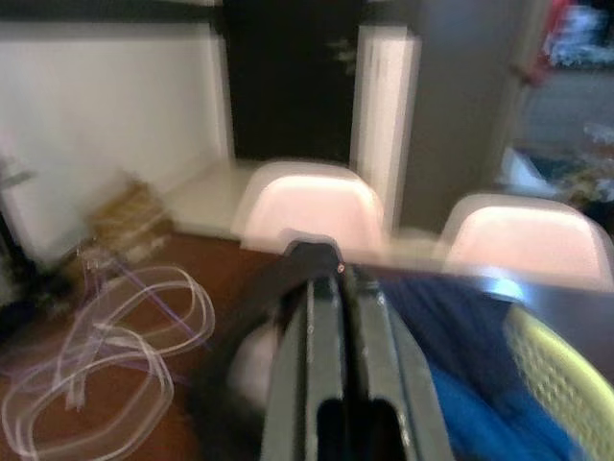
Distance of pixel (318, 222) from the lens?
The camera sees pixel (318, 222) at a depth of 840 millimeters.
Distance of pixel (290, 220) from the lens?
The camera sees pixel (290, 220) at a depth of 843 millimeters.
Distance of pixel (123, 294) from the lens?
The camera sees pixel (123, 294) at a depth of 616 millimeters.
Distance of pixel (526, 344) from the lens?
The camera sees pixel (526, 344) at a depth of 404 millimeters.
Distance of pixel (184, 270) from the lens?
The camera sees pixel (184, 270) at a depth of 685 millimeters.
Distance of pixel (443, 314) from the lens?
The camera sees pixel (443, 314) at a depth of 393 millimeters.
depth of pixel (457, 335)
The distance between the lens and pixel (457, 335) is 372 millimeters.
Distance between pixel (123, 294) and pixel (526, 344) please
From pixel (123, 294) to pixel (526, 344) it is 561 millimeters.
